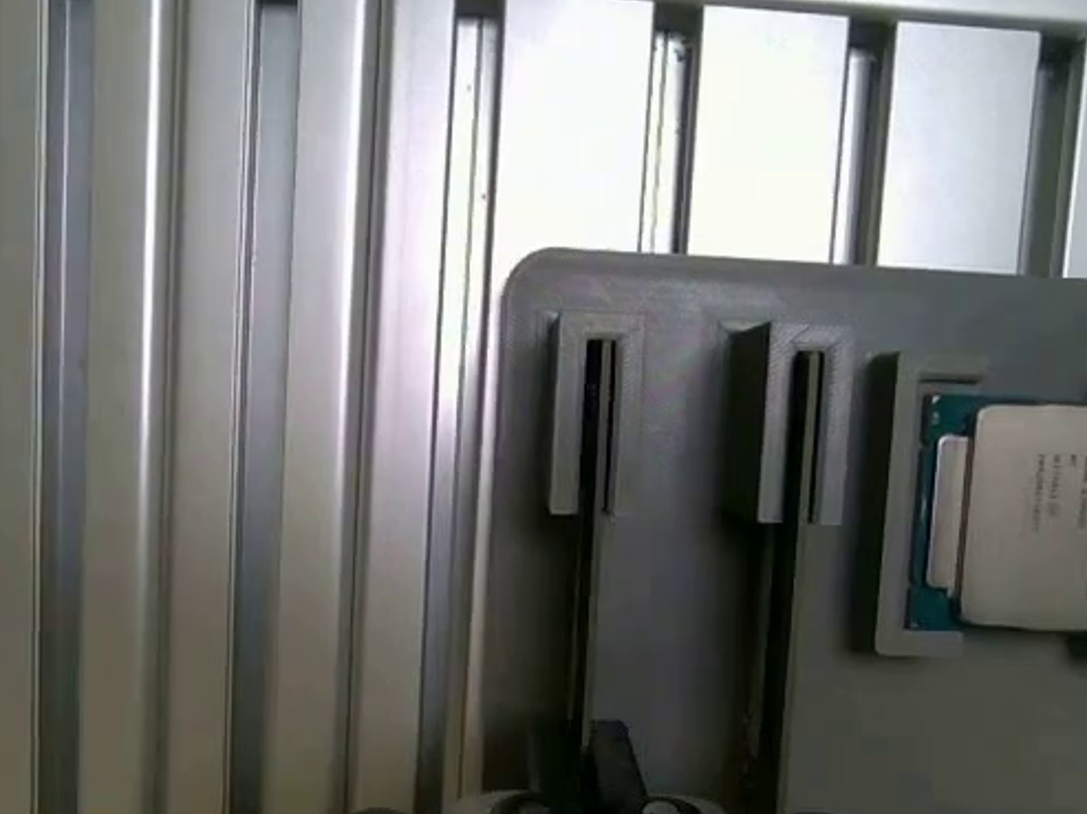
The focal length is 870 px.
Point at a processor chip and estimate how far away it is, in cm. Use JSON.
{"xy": [1050, 506], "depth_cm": 16.1}
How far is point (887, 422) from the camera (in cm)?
16.4
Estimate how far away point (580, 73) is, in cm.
17.4
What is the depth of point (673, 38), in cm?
17.7
